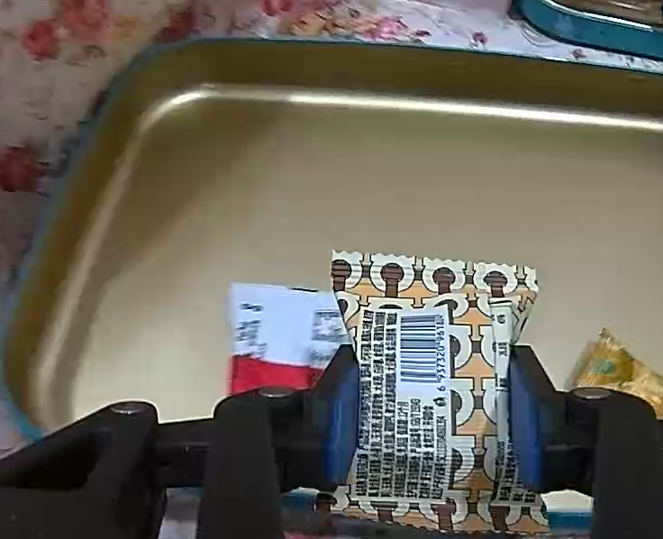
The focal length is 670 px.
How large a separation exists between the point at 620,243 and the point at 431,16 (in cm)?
17.9

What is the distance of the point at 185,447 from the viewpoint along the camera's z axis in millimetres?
96

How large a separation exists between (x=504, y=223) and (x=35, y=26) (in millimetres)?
209

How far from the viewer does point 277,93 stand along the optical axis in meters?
0.328

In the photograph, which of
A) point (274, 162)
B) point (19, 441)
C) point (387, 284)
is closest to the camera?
point (387, 284)

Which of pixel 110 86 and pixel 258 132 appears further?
pixel 258 132

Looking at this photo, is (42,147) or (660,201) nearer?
(42,147)

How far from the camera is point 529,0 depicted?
348 mm

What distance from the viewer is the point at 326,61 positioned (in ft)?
1.030

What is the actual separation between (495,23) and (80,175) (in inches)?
9.64

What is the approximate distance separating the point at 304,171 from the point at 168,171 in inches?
2.52

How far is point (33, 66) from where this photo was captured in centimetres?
23.3

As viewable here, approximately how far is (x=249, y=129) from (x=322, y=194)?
5.5cm

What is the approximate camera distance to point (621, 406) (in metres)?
0.094

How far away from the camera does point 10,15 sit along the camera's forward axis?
0.693ft

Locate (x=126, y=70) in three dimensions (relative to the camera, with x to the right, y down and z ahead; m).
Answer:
(-0.098, -0.089, 0.294)

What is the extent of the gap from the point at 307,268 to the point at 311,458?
6.91 inches

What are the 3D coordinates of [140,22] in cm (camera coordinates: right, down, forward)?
(-8.9, -10.8, 28.0)

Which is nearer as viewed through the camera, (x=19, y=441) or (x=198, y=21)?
(x=19, y=441)

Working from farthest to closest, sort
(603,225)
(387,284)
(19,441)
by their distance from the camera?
(603,225) > (19,441) > (387,284)

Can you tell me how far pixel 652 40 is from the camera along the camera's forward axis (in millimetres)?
326

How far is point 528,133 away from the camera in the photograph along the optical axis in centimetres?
30.9

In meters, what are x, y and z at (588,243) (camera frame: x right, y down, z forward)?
(0.110, -0.010, 0.274)
